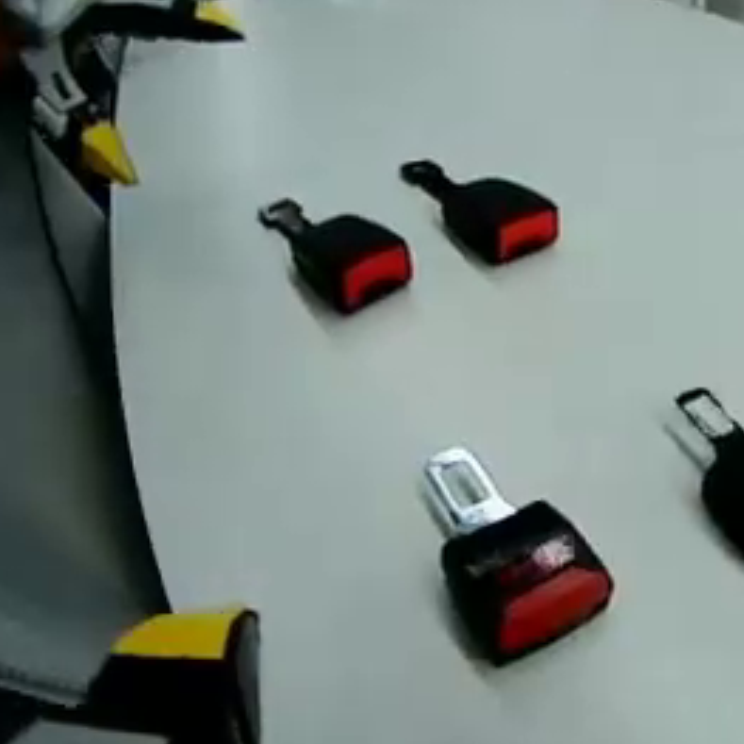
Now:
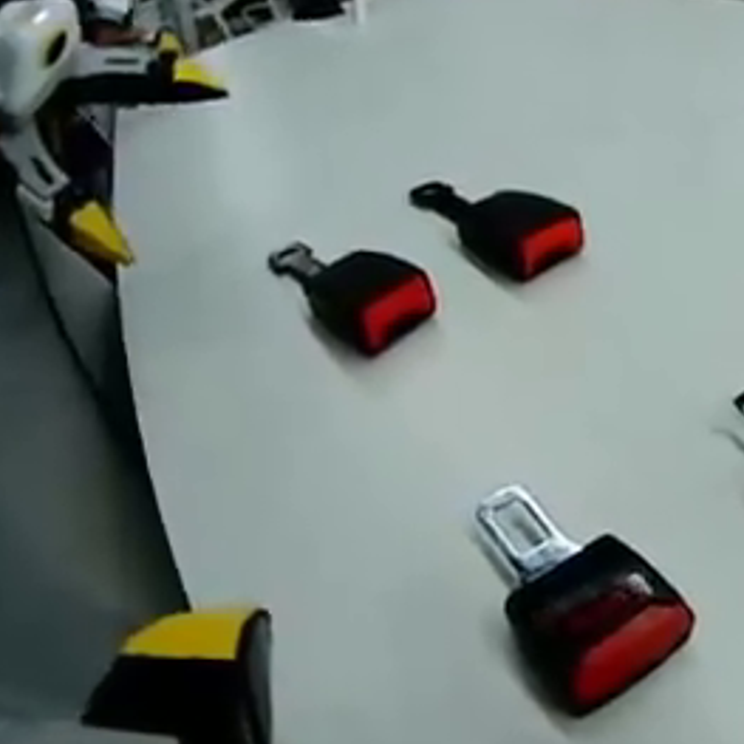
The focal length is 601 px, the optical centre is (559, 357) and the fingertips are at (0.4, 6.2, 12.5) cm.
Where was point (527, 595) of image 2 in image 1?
[462, 547]
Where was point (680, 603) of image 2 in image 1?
[601, 571]
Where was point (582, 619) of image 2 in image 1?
[510, 575]
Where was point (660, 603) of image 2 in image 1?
[583, 568]
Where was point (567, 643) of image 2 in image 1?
[494, 595]
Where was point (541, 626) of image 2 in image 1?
[472, 577]
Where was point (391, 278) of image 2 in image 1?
[373, 244]
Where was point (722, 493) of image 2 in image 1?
[655, 482]
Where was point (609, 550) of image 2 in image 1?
[542, 514]
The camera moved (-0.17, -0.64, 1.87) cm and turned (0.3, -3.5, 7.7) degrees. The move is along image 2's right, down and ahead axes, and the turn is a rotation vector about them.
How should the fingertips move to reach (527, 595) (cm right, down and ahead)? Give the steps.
Same point in image 1: (462, 547)
Lens distortion: too large to triangulate
Estimated depth ≈ 18.2 cm
Right of the camera ≈ -1.0 cm
Down from the camera ≈ 7.7 cm
From the fingertips = (right, down, depth) - fingertips = (-1.0, 7.7, 18.2) - (0.4, 6.2, 12.5) = (-1.4, 1.5, 5.7) cm
Between the fingers? no
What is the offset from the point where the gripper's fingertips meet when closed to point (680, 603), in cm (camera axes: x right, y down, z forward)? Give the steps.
Same point in image 1: (601, 571)
Lens distortion: too large to triangulate
Estimated depth ≈ 17.4 cm
Right of the camera ≈ 3.8 cm
Down from the camera ≈ 7.7 cm
From the fingertips = (right, down, depth) - fingertips = (3.8, 7.7, 17.4) - (0.4, 6.2, 12.5) = (3.4, 1.5, 4.9) cm
Between the fingers? no
